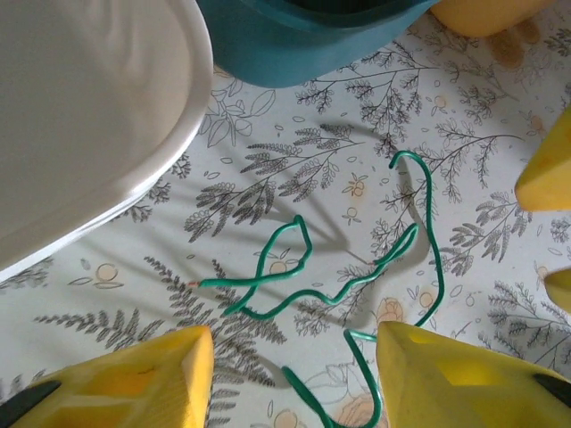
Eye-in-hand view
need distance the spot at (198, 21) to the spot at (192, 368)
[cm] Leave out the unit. 9.7
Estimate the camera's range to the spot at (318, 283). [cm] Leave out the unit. 17.1
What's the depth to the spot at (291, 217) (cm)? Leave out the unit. 17.3
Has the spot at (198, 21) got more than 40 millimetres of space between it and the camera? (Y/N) Y
